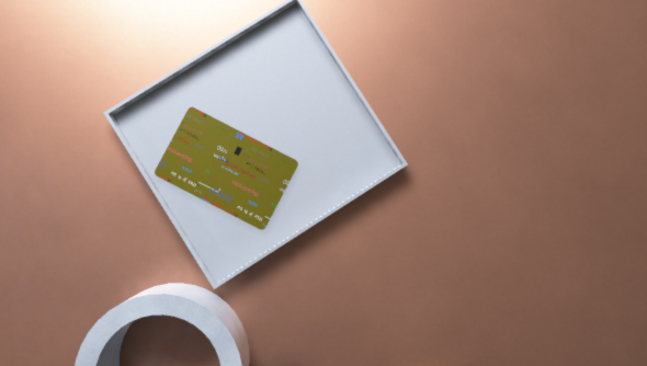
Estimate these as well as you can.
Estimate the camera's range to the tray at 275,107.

Roughly 39.9 cm.

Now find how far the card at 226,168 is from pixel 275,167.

3.4 cm

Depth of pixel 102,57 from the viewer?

Pixel 102,57 sits about 39.8 cm away.

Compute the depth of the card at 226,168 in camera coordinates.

It's about 39.5 cm away.

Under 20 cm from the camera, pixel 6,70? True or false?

false

